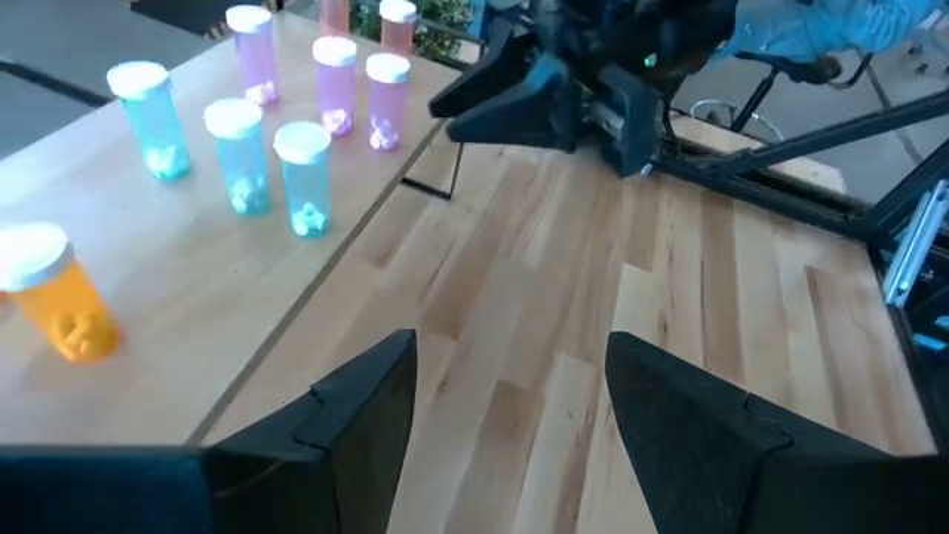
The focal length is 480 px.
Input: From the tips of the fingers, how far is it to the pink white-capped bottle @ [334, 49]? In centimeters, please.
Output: 27.3 centimeters
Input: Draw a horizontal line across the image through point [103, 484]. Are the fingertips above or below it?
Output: Above
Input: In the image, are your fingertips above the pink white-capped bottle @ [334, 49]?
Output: No
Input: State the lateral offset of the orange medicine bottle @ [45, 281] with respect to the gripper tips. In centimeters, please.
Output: Left: 16.6 centimeters
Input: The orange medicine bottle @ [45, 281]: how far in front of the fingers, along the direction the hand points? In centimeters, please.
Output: 6.2 centimeters
